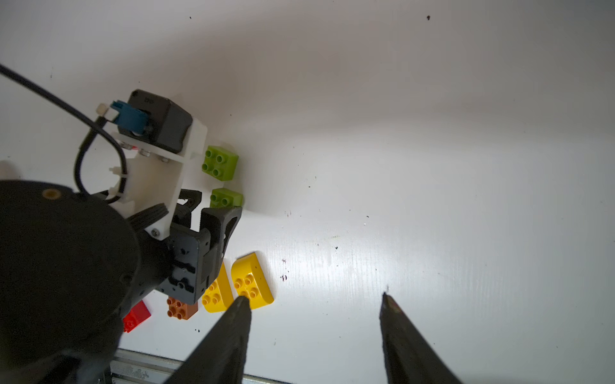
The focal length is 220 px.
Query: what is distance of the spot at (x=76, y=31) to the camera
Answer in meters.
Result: roughly 0.313 meters
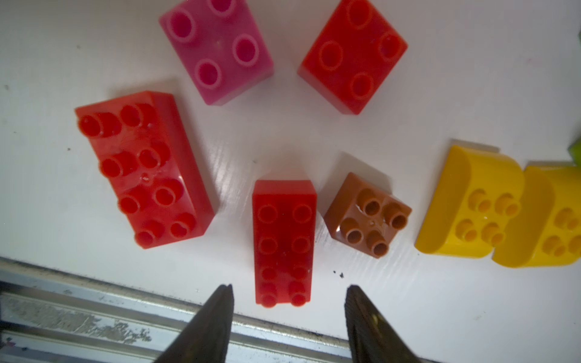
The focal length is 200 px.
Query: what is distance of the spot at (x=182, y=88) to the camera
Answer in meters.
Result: roughly 0.096 meters
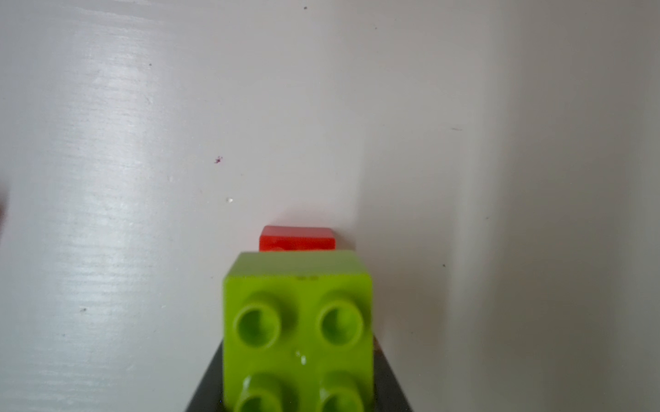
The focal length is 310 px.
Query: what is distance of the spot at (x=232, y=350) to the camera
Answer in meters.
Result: roughly 0.066 meters
